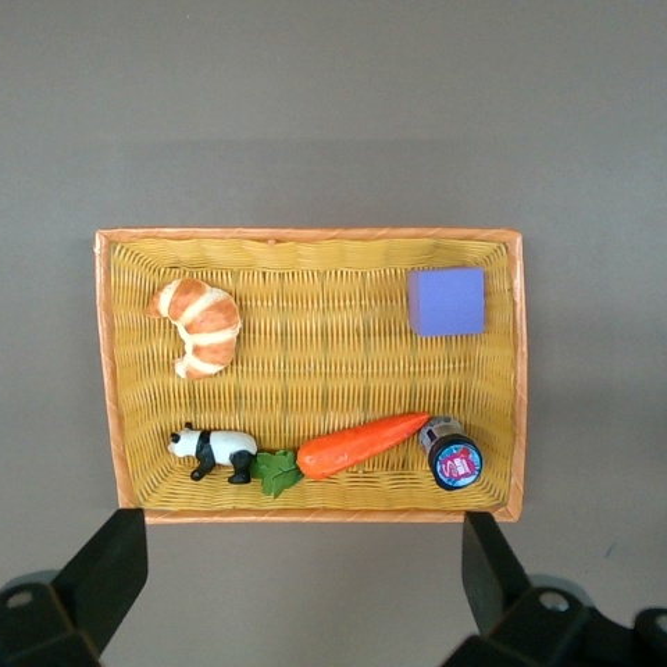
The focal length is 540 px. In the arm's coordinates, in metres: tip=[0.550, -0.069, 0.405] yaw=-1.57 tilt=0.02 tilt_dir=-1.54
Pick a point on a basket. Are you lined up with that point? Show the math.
Basket: pixel (331, 357)
Where the gripper would land: (321, 365)
Gap right in the picture: about 0.011 m
Gap up in the picture: about 0.008 m
Picture right, in the arm's axes = (cos(yaw), sin(yaw)) = (cos(-1.57), sin(-1.57)) = (0.001, -1.000)
Picture up, in the arm's axes = (-sin(yaw), cos(yaw)) = (1.000, 0.001)
Move = gap right * picture right + gap up * picture up = 0.011 * (0.001, -1.000) + 0.008 * (1.000, 0.001) = (0.008, -0.011) m
Goal = tip + move = (0.550, -0.069) + (0.008, -0.011) = (0.558, -0.080) m
Length of the move = sqrt(0.008^2 + (-0.011)^2) = 0.014 m
Lined up (within 0.02 m)? 0.014 < 0.02, so yes
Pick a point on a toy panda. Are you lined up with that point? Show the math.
Toy panda: pixel (227, 448)
Where the gripper would land: (321, 365)
Gap right in the picture: about -0.097 m
Gap up in the picture: about -0.079 m
Picture right, in the arm's axes = (cos(yaw), sin(yaw)) = (cos(-1.57), sin(-1.57)) = (0.001, -1.000)
Picture up, in the arm's axes = (-sin(yaw), cos(yaw)) = (1.000, 0.001)
Move = gap right * picture right + gap up * picture up = -0.097 * (0.001, -1.000) + (-0.079) * (1.000, 0.001) = (-0.079, 0.097) m
Goal = tip + move = (0.550, -0.069) + (-0.079, 0.097) = (0.471, 0.028) m
Length of the move = sqrt((-0.079)^2 + 0.097^2) = 0.125 m
Lined up (within 0.02 m)? 0.125 >= 0.02, so no
